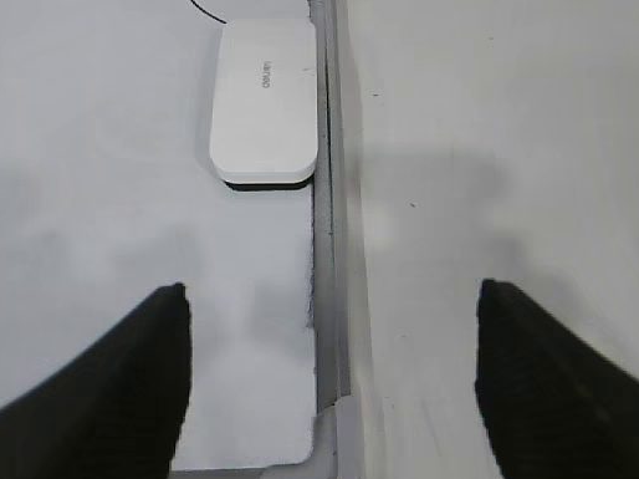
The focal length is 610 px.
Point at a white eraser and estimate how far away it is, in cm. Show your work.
Position in the image: (264, 130)
Endpoints: (214, 102), (316, 102)
Span in pixels = 316 − 214 = 102 px
Physical span ≈ 6.0 cm
Distance = focal length × physical span ÷ span in pixels = 610 × 6.0 ÷ 102 = 35.9 cm
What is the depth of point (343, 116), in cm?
40.9
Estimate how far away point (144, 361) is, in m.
0.10
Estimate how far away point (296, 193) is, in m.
0.35
